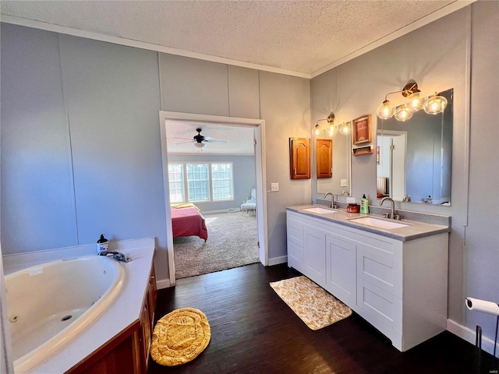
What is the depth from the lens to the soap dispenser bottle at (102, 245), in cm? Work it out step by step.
Edge pixels: (102, 233), (103, 251)
Real size across the view ≈ 18.2 cm
Size in the image = √((103 − 102)² + (251 − 233)²) = 18 px
Focal length ≈ 210 px
Distance = focal length × real size / size in the image = 210 × 18.2 / 18 = 212.3 cm
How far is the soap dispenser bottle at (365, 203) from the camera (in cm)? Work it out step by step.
Edge pixels: (364, 194), (364, 214)
Real size across the view ≈ 23.3 cm
Size in the image = 214 − 194 = 20 px
Distance = focal length × real size / size in the image = 210 × 23.3 / 20 = 244.7 cm
